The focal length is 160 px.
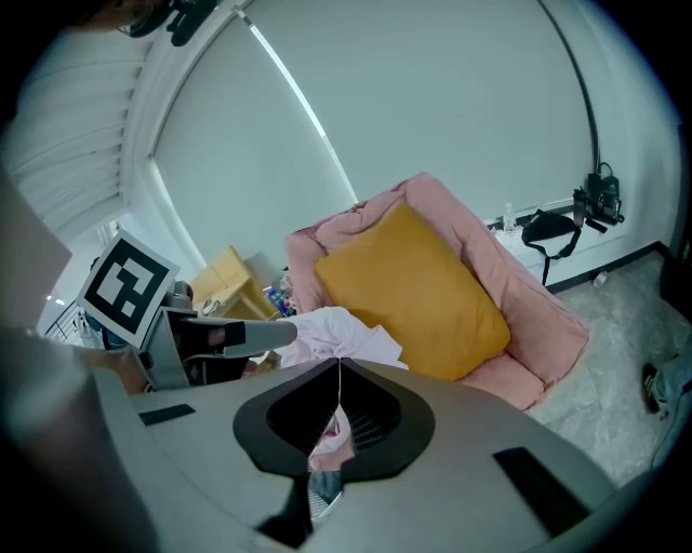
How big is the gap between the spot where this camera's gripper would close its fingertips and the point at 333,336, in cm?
20.2

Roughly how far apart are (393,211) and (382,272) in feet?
0.751

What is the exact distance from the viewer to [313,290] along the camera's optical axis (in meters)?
0.510

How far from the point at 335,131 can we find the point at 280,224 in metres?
0.676

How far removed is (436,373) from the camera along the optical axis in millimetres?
305

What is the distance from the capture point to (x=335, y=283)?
1.540 feet

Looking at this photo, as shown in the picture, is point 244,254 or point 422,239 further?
point 244,254

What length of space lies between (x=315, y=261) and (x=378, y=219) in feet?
0.901

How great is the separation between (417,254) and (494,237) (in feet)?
0.839

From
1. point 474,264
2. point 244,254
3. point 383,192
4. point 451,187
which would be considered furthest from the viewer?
point 244,254

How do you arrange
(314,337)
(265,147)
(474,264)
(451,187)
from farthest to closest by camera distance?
(265,147) > (451,187) > (474,264) > (314,337)

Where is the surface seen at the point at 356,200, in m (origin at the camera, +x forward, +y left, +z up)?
(0.862, -0.065, 0.427)

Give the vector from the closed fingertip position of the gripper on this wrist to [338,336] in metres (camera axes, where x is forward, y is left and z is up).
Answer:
(0.191, 0.004, -0.060)

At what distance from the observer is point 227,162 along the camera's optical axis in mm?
854

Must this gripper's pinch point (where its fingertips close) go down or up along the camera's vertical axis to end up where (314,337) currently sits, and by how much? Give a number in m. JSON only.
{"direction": "down", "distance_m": 0.067}

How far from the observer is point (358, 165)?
737mm

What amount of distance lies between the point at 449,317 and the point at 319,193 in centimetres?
89.6

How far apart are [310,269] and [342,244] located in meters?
0.145

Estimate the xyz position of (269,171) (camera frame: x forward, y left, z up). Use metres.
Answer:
(0.857, 0.463, 0.654)

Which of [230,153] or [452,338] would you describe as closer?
[452,338]

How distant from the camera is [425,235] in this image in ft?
1.334

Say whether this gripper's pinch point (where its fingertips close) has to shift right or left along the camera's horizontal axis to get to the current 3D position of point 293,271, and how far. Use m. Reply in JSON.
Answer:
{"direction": "left", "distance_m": 0.171}

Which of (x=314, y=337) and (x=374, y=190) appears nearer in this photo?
(x=314, y=337)

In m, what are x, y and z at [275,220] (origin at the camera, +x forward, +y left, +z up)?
(1.055, 0.484, 0.389)

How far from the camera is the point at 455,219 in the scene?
43.7 centimetres

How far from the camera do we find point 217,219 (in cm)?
115.2

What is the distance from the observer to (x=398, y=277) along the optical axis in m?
0.391
